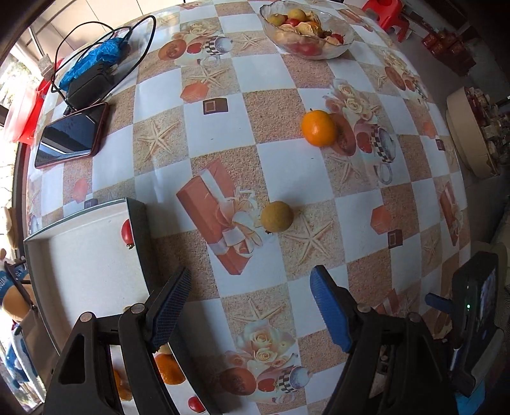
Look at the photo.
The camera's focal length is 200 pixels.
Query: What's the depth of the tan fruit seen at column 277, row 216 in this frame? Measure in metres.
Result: 0.153
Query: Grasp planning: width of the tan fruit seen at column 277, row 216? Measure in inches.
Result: 1.1
